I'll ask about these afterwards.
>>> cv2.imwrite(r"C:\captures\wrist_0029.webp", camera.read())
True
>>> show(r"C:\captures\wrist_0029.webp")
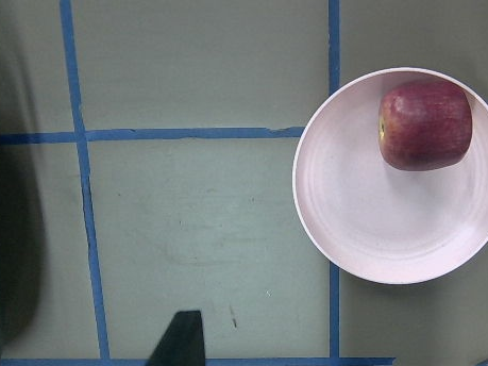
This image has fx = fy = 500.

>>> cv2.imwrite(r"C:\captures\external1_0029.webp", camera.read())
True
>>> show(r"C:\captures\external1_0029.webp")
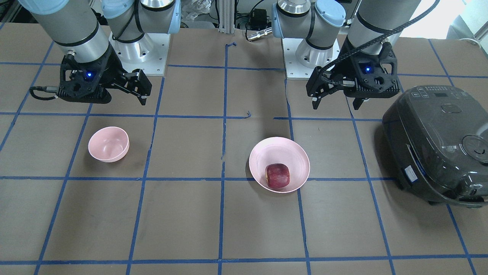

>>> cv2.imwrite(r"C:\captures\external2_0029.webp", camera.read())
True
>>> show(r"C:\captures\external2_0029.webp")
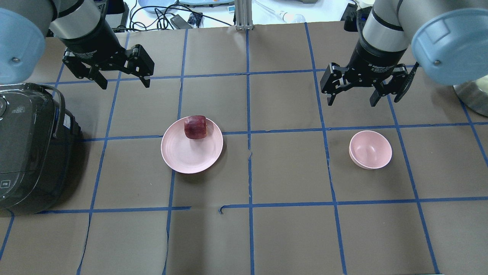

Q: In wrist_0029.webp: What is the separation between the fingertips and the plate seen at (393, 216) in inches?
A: about 12.6in
